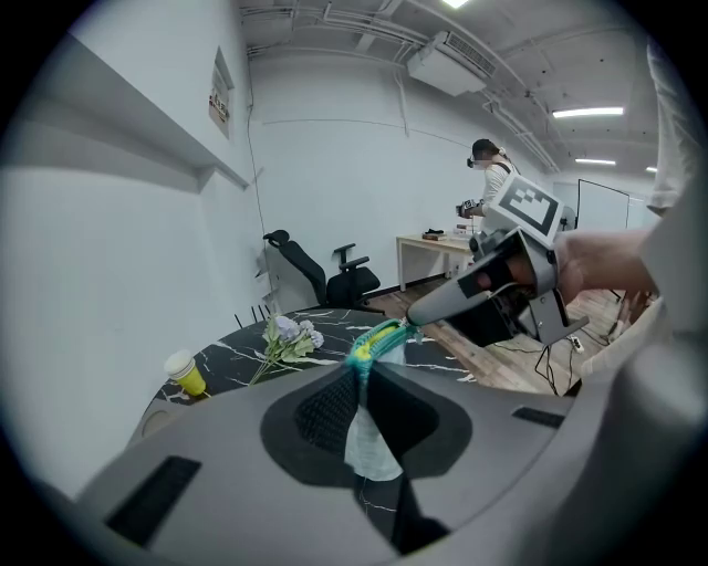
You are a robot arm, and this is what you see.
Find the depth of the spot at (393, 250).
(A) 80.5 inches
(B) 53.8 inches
(A) 80.5 inches
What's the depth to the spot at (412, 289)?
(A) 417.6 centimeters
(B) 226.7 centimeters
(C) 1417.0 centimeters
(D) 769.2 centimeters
(B) 226.7 centimeters
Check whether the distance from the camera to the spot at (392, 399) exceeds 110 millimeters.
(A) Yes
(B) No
(B) No
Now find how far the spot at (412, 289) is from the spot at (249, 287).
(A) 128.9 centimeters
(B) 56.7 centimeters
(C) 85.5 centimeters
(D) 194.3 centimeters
(D) 194.3 centimeters
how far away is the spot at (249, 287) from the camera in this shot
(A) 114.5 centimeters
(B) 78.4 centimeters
(A) 114.5 centimeters
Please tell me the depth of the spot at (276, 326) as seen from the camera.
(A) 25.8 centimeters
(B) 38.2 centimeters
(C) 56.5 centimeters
(B) 38.2 centimeters
